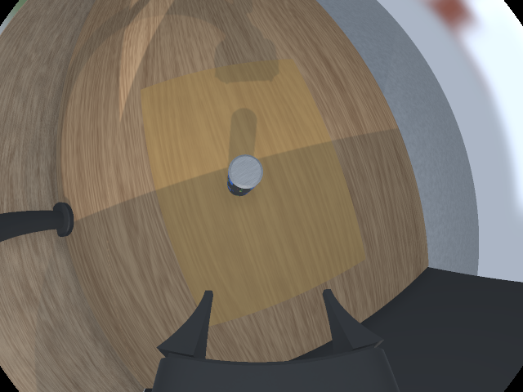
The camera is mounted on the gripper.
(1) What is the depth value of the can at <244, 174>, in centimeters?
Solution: 28.4 cm or so.
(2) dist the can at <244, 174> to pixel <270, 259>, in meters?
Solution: Roughly 0.221 m in a straight line.
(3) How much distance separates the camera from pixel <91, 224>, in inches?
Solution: Somewhere near 13.4 in.
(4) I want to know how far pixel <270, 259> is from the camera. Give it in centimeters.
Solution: I'd estimate 41.4 cm.
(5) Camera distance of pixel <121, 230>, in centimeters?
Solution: I'd estimate 35.7 cm.
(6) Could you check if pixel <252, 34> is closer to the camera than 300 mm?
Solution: no
